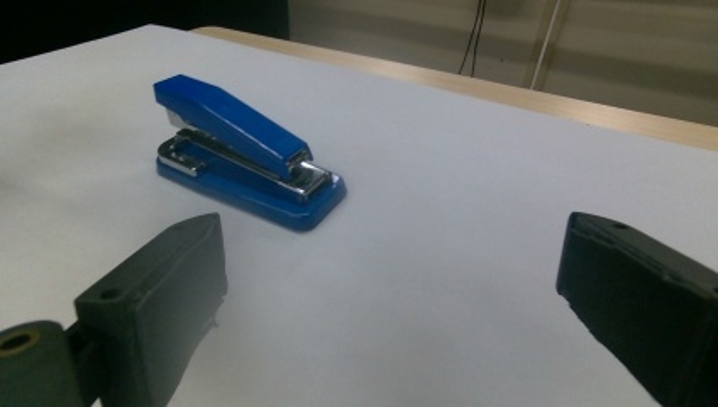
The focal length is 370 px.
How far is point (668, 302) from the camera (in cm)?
6.5
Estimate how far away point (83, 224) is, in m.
0.216
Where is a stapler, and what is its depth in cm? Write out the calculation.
Position in the image: (232, 156)
Endpoints: (223, 199), (261, 113)
Apparent size = √((261 − 223)² + (199 − 113)²) = 94 px
Real size ≈ 5.7 cm
Distance = focal length × real size / apparent size = 370 × 5.7 / 94 = 22.4 cm
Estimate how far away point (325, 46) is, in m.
1.653
